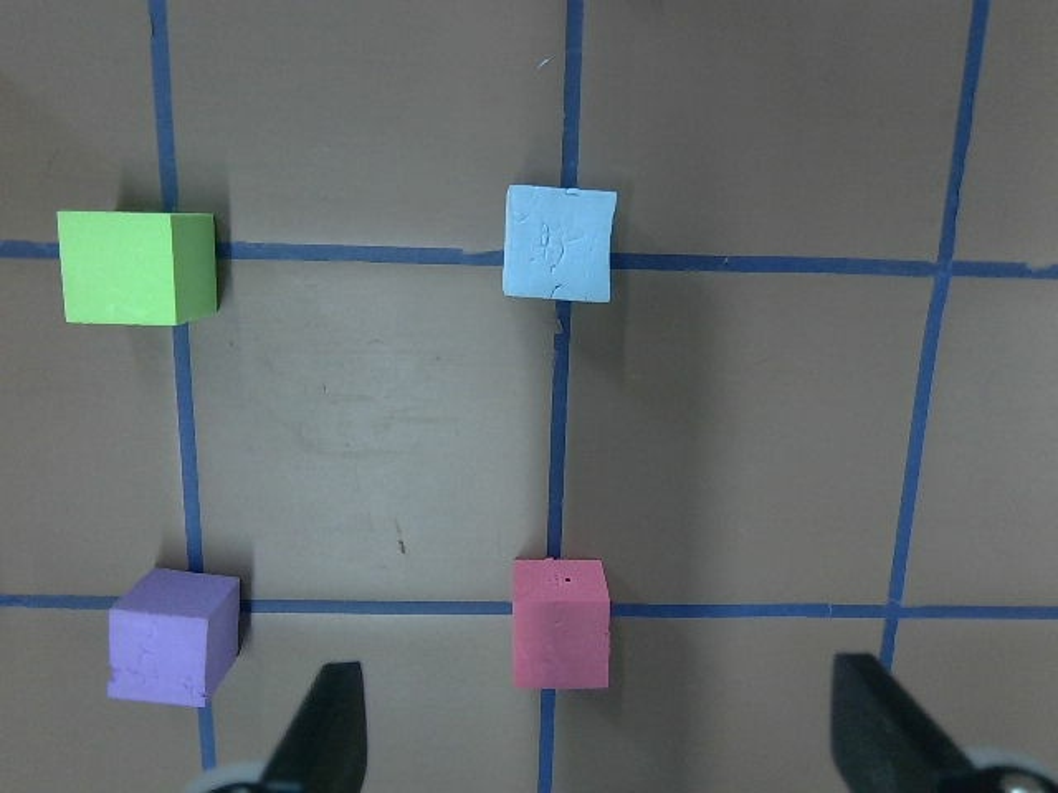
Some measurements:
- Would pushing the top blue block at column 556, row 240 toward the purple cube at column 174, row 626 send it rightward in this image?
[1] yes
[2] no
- 2
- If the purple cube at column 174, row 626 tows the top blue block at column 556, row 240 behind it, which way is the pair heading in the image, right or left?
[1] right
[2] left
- 2
